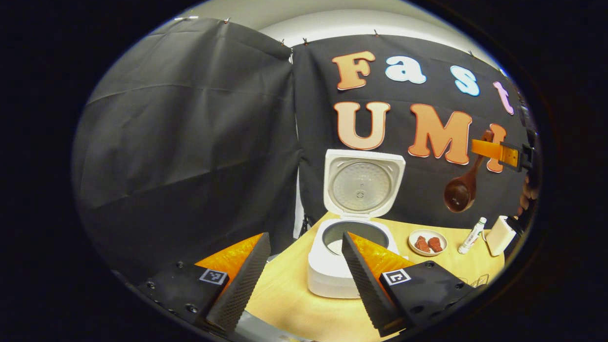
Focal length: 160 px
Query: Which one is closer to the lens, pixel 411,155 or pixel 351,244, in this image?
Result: Pixel 351,244
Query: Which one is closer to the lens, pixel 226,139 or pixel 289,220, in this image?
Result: Pixel 226,139
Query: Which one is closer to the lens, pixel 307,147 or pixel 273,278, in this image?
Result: Pixel 273,278
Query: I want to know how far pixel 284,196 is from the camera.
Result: 110.4 centimetres
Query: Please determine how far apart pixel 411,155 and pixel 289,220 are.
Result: 104.0 centimetres
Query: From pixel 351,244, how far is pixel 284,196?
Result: 101.3 centimetres
